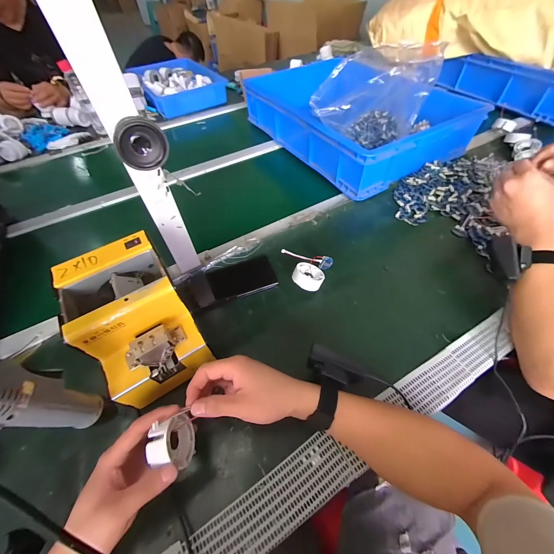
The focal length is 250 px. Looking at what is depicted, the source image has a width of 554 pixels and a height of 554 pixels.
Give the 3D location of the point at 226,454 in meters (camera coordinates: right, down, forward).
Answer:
(-0.066, 0.232, 0.327)

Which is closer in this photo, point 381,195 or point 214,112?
point 381,195

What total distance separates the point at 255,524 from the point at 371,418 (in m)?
0.177

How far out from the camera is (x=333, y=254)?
1.668 feet

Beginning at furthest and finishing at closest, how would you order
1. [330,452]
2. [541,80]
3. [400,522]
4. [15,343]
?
[541,80] → [15,343] → [400,522] → [330,452]

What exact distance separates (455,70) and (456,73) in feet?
0.043

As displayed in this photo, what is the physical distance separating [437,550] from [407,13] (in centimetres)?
135.6

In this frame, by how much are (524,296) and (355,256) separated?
0.848 feet

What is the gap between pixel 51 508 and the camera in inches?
11.92

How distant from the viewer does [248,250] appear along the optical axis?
0.518 m

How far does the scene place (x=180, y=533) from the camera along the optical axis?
28.0 cm

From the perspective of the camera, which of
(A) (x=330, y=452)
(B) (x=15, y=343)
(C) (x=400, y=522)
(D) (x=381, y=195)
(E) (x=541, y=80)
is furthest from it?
(E) (x=541, y=80)

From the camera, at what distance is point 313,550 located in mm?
439

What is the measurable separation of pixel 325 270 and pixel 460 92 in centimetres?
102.1

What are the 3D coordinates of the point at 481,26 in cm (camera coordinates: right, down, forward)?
(63.5, -77.5, 77.4)

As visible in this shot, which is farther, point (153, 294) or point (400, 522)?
point (400, 522)

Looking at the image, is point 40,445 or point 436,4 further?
point 436,4

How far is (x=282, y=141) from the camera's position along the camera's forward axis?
2.547 ft

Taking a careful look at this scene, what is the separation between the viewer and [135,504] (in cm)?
23.3

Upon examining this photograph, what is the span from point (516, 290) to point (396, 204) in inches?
11.64

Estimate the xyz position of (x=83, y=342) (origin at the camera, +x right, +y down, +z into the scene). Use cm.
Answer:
(-21.9, 7.4, 28.3)

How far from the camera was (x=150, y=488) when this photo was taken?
23.9 centimetres

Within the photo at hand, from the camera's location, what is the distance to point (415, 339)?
414 millimetres
